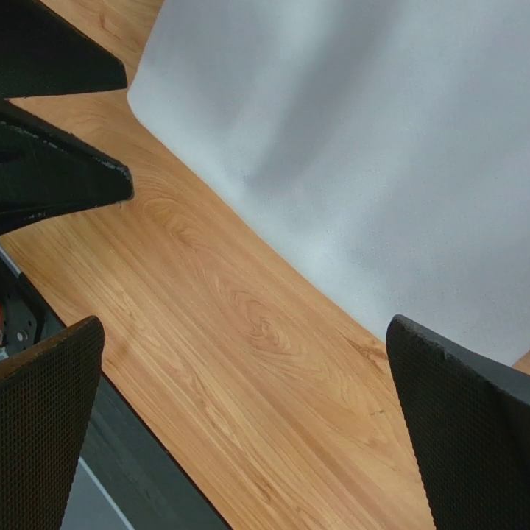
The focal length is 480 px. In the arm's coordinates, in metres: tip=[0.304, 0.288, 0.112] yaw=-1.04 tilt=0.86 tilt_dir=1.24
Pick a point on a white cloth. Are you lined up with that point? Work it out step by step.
White cloth: pixel (460, 148)
Going straight down, the gripper lands at: (354, 265)
Gap right in the picture ≈ 0.035 m
Gap up in the picture ≈ 0.049 m
Picture right, in the arm's axes = (cos(yaw), sin(yaw)) = (cos(-1.04), sin(-1.04)) = (0.506, -0.862)
Picture up, in the arm's axes = (-sin(yaw), cos(yaw)) = (0.862, 0.506)
Move = gap right × picture right + gap up × picture up = 0.035 × (0.506, -0.862) + 0.049 × (0.862, 0.506) = (0.060, -0.005) m
Goal = tip + move = (0.304, 0.288) + (0.060, -0.005) = (0.364, 0.283) m
Length of the move = √(0.060² + (-0.005)²) = 0.060 m
Lined up (within 0.02 m)? 0.060 ≥ 0.02, so no
